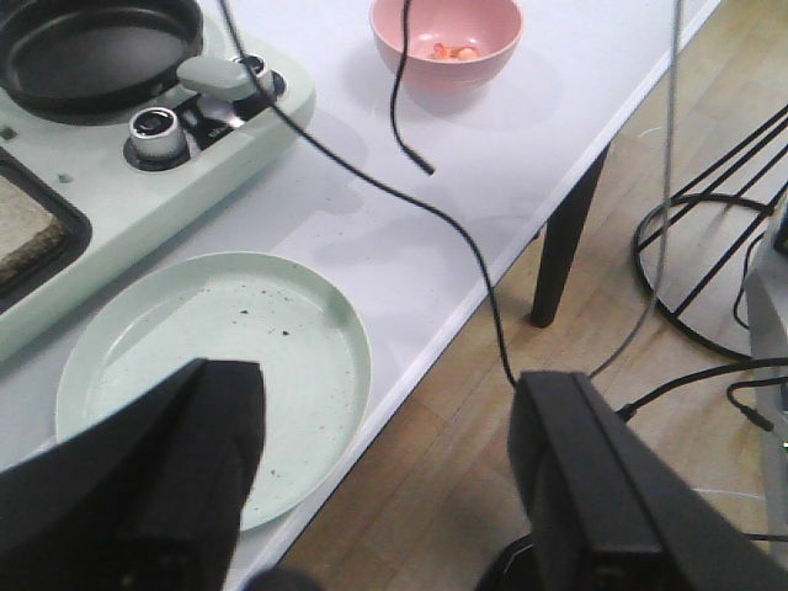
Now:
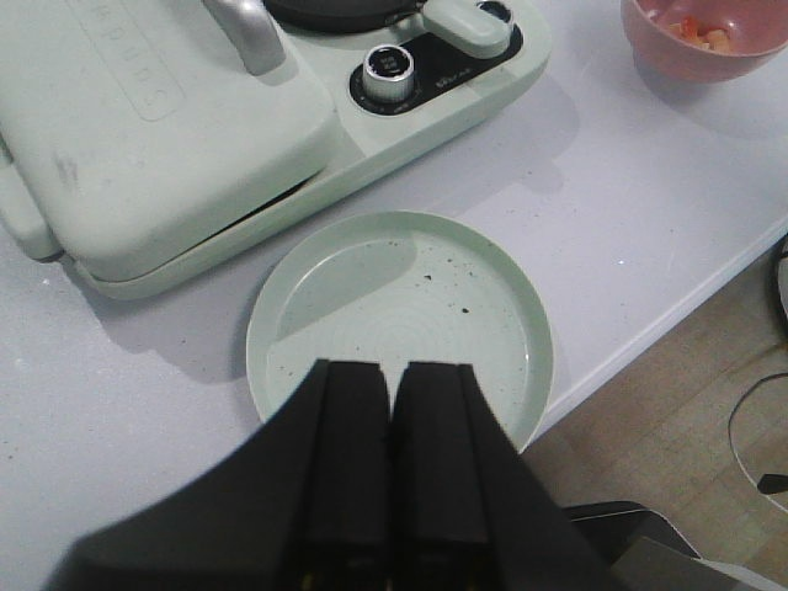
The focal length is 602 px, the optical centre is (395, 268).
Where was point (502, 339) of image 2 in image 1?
[326, 349]
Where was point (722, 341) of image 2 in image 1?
[608, 336]
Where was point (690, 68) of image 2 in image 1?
[443, 80]
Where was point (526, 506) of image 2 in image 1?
on the gripper
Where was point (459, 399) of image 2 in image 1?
on the gripper
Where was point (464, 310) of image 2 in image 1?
[285, 333]
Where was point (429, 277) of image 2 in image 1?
[245, 312]
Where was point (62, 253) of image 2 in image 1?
out of view
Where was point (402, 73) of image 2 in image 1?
[167, 129]
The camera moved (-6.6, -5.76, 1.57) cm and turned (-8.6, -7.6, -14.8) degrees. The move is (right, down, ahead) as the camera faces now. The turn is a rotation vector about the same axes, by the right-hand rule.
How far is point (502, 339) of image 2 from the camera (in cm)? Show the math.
Match in image 1: (326, 349)
Lens distortion: small
Corrected for the turn = (326, 349) rotated by (8.6, 7.6, 14.8) degrees = (399, 249)
Shift in x = 399 - 502 = -103 px
Pixels from centre = 399 - 395 = 4 px
Depth = (focal length · move right - pixels from centre · move ahead) / shift = (602 · (-6.6) - 4 · 1.57) / (-103) = (-3973.2 - 6.28) / (-103) = -3979.48 / (-103) = 38.6 cm
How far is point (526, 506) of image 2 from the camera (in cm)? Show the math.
Match in image 1: it moves with the camera, so can't triangulate
Estimated depth ≈ 7.6 cm
